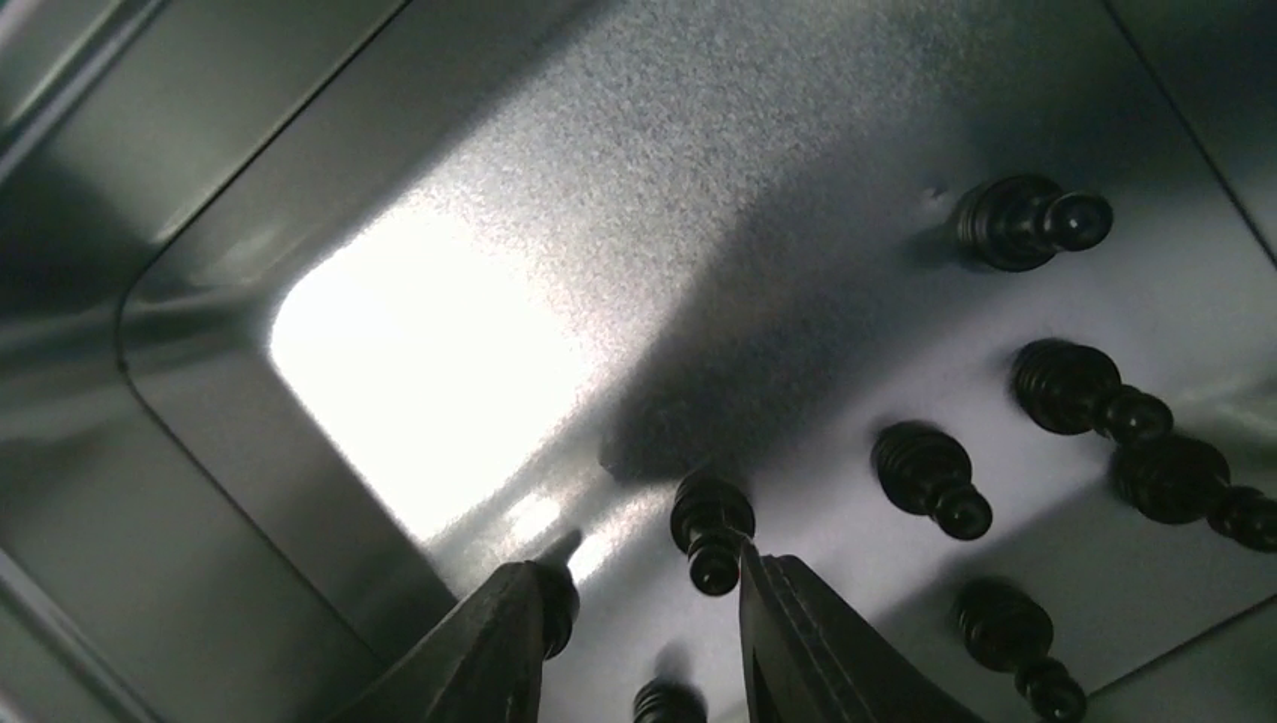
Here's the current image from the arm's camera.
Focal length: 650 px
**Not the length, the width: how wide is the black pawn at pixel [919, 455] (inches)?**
I'd put it at 0.6 in.

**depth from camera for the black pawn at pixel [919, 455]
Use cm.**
Maybe 11.4 cm.

